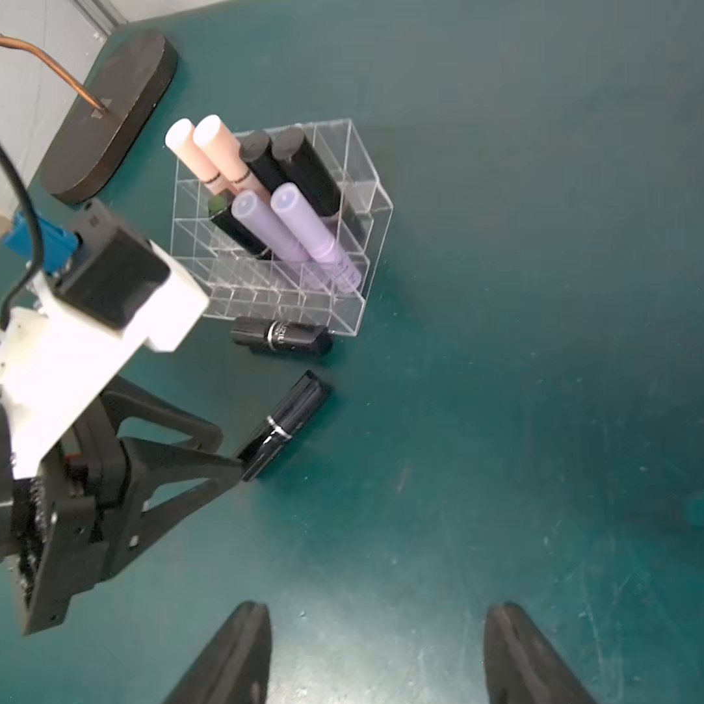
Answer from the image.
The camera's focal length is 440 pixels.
Operator: With depth held fixed, what translation aligns the gripper with the lilac tube located at (x=290, y=204)?
Robot: Move 4.3 cm left and 6.1 cm up to align with the lilac tube located at (x=290, y=204).
Operator: Hey, is the organizer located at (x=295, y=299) within 44 cm of your fingertips right now?
Robot: yes
Operator: Moving forward 50 cm along where it's aimed, does the hand stay short of the lilac tube located at (x=290, y=204)?
Robot: no
